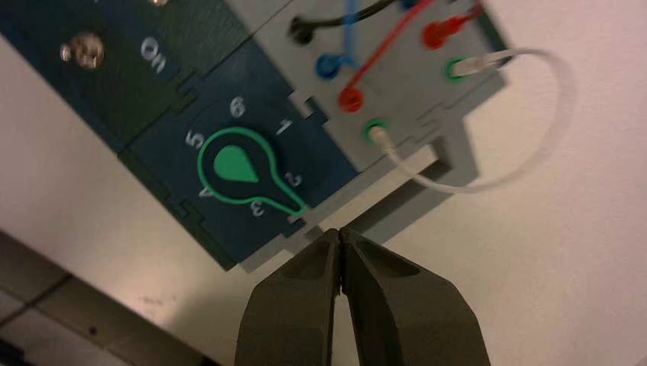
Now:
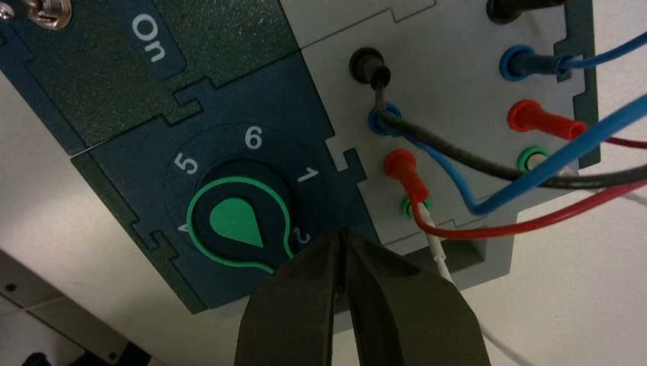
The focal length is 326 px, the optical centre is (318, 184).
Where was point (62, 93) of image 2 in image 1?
[105, 108]
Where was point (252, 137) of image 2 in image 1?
[236, 107]
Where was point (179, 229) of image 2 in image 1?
[200, 195]
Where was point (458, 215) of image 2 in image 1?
[414, 131]
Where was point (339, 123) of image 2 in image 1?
[296, 79]
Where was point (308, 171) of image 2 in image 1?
[282, 124]
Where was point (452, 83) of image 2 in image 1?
[368, 27]
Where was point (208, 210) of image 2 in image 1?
[212, 160]
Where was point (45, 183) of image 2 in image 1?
[106, 212]
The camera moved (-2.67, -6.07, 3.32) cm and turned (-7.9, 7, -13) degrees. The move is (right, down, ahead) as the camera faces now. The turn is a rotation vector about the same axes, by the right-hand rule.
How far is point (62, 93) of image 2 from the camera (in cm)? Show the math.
In image 1: (105, 108)
Lens distortion: small
Without the rotation = (105, 108) rotated by (7.9, -7, 13) degrees = (61, -10)
Shift in y = -10 − 93 = -103 px
Pixels from centre = -10 − 184 = -194 px
Depth = (focal length × move down − pixels from centre × move ahead) / shift = (326 × (-6.07) − (-194) × 3.32) / (-103) = (-1978.82 − (-644.08)) / (-103) = -1334.74 / (-103) = 13.0 cm
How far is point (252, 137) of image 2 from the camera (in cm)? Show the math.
In image 1: (236, 107)
Lens distortion: small
Without the rotation = (236, 107) rotated by (7.9, -7, 13) degrees = (214, 31)
Shift in y = 31 − 137 = -106 px
Pixels from centre = 31 − 184 = -153 px
Depth = (focal length × move down − pixels from centre × move ahead) / shift = (326 × (-6.07) − (-153) × 3.32) / (-106) = (-1978.82 − (-507.96)) / (-106) = -1470.86 / (-106) = 13.9 cm
